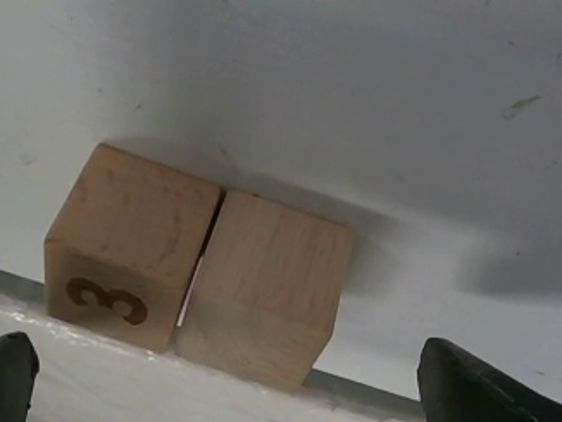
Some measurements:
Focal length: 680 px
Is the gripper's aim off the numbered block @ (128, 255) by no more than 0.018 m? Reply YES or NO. NO
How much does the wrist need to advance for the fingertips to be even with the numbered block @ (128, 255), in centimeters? 0.8 cm
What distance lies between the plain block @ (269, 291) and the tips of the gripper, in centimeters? 1.9 cm
